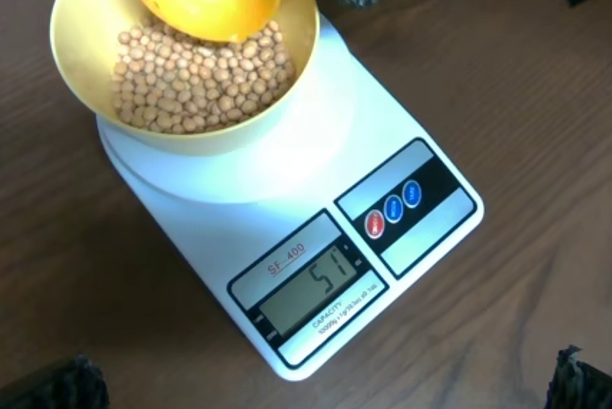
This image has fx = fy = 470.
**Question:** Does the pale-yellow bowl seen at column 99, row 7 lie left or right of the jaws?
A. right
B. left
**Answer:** B.

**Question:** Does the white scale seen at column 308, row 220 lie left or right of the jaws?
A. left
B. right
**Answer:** A.

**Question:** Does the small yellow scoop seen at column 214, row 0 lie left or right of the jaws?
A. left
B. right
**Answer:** A.

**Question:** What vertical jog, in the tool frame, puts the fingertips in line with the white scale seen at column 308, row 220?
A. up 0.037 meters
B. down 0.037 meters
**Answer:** B.

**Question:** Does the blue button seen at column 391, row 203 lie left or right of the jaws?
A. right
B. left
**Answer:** A.

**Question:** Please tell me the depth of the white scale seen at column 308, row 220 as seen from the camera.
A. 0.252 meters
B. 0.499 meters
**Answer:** A.

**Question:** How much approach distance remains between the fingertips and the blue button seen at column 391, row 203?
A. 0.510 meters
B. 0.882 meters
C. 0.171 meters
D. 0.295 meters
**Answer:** C.

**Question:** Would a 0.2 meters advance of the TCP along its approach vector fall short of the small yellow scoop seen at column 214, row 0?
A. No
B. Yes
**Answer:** A.

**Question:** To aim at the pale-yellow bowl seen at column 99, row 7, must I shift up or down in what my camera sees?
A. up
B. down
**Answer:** A.

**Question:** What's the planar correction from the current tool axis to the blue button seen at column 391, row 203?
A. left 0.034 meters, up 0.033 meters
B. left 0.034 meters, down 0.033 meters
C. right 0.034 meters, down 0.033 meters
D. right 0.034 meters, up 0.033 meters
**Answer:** C.

